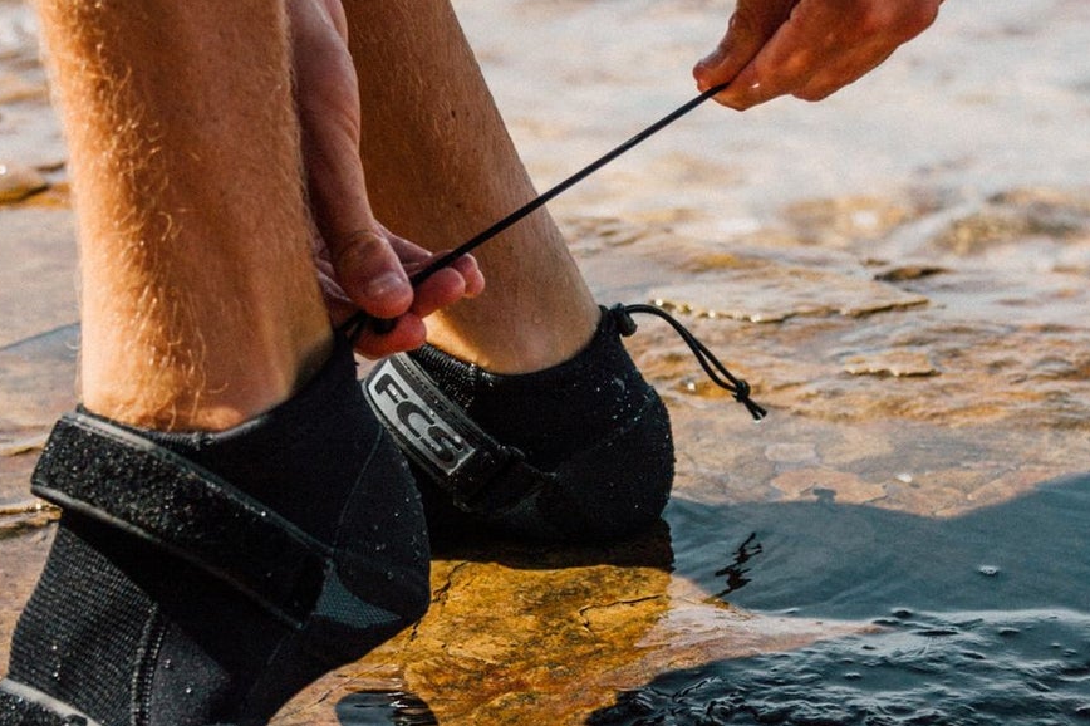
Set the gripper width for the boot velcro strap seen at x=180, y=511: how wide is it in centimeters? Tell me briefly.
3.0 cm
